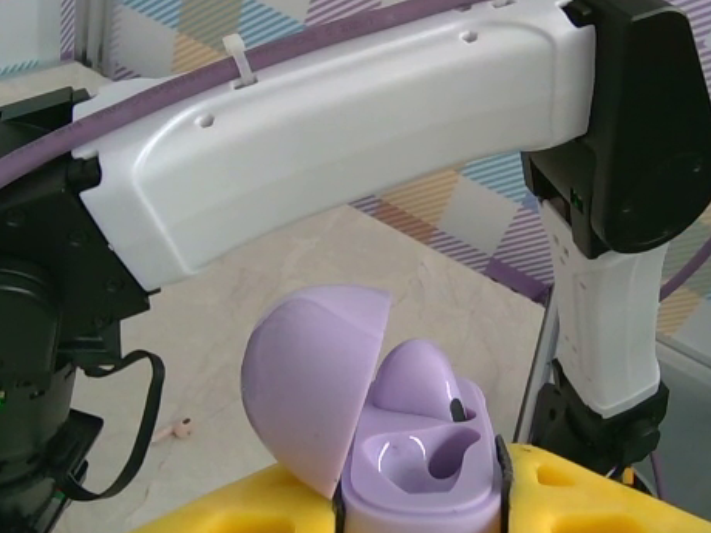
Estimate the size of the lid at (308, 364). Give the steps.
Physical size ≈ 2.2 cm
Endpoints: (278, 459), (334, 287)
Apparent size = √((334 - 278)² + (459 - 287)²) = 181 px
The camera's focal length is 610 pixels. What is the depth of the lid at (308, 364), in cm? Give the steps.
Distance from the camera = focal length · physical size / apparent size = 610 · 2.2 / 181 = 7.4 cm
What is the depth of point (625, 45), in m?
0.201
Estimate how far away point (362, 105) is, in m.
0.204
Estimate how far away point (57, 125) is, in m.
0.208
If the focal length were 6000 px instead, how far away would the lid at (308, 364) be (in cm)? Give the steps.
Distance from the camera = focal length · physical size / apparent size = 6000 · 2.2 / 181 = 72.9 cm
